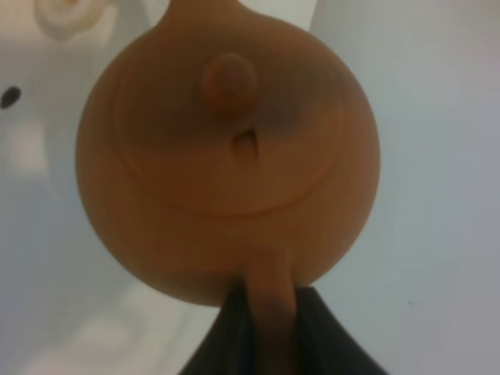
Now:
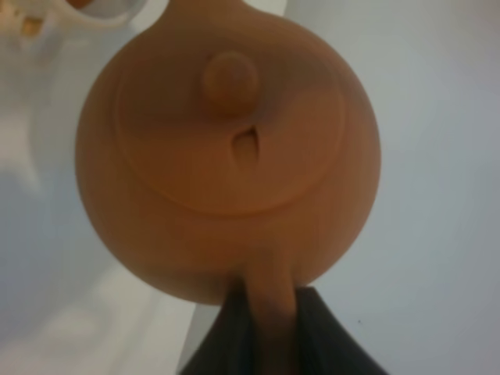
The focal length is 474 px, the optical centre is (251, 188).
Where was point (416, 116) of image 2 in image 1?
[466, 87]
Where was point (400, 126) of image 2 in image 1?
[448, 98]
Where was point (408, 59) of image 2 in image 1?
[456, 26]
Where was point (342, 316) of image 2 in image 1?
[389, 298]
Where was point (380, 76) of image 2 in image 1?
[426, 45]
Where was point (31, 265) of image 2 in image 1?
[77, 242]
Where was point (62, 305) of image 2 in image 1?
[108, 284]
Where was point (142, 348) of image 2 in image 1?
[185, 330]
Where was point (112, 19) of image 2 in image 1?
out of view
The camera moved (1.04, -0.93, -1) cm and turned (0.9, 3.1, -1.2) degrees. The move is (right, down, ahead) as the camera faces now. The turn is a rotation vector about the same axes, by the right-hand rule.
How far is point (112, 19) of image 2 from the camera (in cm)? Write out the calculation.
Same point in image 1: out of view, so can't triangulate
Estimated depth ≈ 17.0 cm
